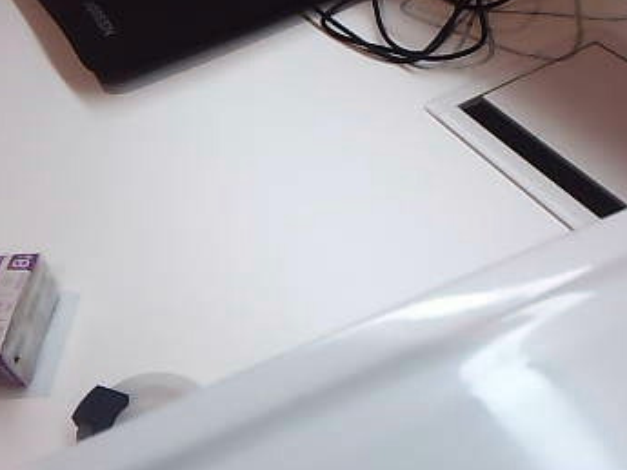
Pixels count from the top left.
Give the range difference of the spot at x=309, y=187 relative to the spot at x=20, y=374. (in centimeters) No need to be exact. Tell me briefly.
Depth difference is 7 centimetres.

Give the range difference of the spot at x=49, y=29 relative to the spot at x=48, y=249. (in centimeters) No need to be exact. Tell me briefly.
Depth difference is 15 centimetres.

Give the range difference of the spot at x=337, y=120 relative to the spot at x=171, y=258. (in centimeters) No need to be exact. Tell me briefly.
Depth difference is 6 centimetres.

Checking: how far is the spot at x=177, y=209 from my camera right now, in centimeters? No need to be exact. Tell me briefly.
Close to 41 centimetres.

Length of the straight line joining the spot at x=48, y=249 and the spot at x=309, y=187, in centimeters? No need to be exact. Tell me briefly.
I'd say 13 centimetres.

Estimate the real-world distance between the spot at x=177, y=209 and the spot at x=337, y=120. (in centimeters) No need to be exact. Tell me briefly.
About 10 centimetres, straight-line.

